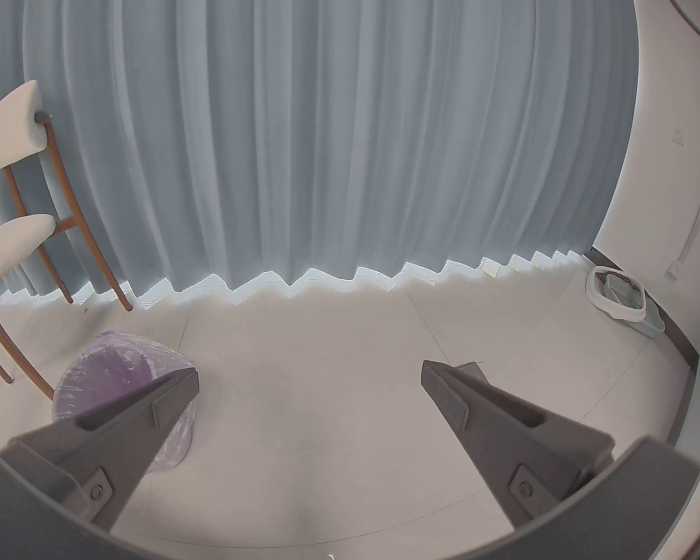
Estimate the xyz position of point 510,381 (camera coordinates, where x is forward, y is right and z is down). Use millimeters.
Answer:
(614, 457, 291)

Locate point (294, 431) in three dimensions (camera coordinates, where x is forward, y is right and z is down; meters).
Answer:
(0.487, -0.113, 0.339)

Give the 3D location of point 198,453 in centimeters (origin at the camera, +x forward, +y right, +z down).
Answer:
(40.3, -30.8, 38.9)

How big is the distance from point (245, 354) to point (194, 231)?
1.425 feet

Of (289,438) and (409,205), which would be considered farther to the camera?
(409,205)

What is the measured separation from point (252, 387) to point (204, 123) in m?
0.669

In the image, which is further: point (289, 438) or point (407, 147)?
point (407, 147)

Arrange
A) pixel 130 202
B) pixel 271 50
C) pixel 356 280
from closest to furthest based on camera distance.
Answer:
pixel 271 50 → pixel 130 202 → pixel 356 280

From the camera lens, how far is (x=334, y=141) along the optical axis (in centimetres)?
60.3

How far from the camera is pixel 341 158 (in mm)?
635

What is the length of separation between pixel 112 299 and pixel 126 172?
512mm

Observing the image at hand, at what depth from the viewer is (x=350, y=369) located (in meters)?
0.625

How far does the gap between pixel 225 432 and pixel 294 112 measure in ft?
2.542

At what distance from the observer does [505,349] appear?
695 millimetres

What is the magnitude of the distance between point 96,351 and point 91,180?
19.76 inches

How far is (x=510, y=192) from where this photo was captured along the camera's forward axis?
2.640 ft

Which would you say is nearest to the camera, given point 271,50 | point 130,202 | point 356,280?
point 271,50

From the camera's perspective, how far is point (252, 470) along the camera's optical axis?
407 millimetres

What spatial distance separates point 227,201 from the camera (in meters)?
0.603

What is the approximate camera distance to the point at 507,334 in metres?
0.744

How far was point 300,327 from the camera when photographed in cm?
71.4

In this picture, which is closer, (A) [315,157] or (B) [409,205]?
(A) [315,157]

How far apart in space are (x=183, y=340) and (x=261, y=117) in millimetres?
685
